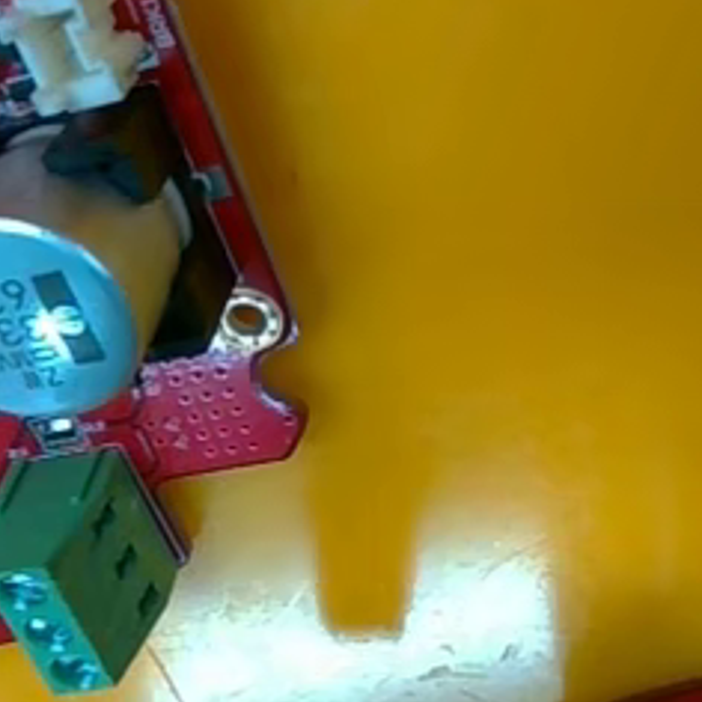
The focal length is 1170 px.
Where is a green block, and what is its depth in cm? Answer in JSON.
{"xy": [78, 566], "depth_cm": 9.6}
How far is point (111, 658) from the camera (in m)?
0.100
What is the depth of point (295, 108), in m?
0.094
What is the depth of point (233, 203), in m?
0.089
